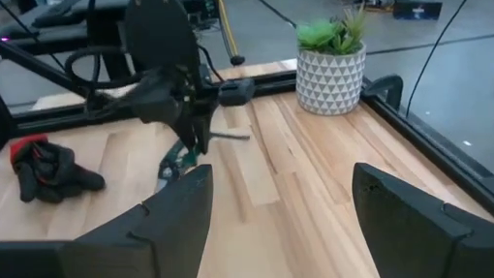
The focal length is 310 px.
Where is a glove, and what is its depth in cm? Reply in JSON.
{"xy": [54, 179], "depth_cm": 46.1}
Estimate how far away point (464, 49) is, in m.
3.08
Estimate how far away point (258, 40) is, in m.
3.76
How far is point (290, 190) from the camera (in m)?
0.46
